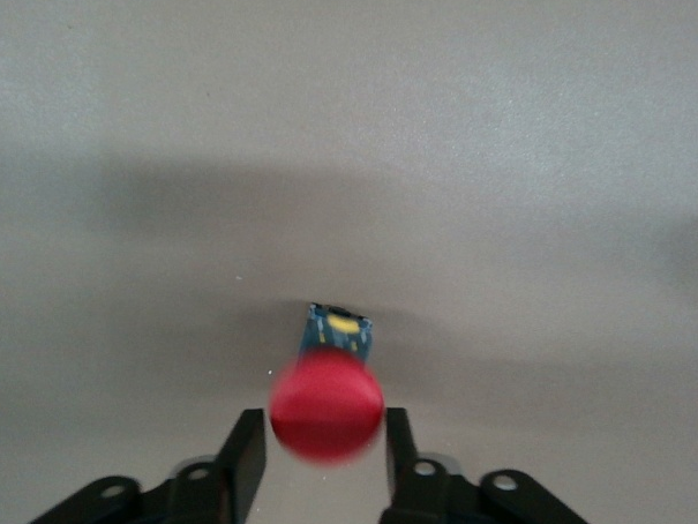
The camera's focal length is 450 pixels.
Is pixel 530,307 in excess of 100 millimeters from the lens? Yep.
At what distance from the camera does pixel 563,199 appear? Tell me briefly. I'd estimate 206 millimeters.
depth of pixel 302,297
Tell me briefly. 217 millimeters.
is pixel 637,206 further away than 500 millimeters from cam Nope.
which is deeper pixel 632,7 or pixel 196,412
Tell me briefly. That would be pixel 196,412.
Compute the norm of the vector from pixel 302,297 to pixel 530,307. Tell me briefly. roughly 111 millimeters
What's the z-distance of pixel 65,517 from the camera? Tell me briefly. Approximately 98 millimeters.
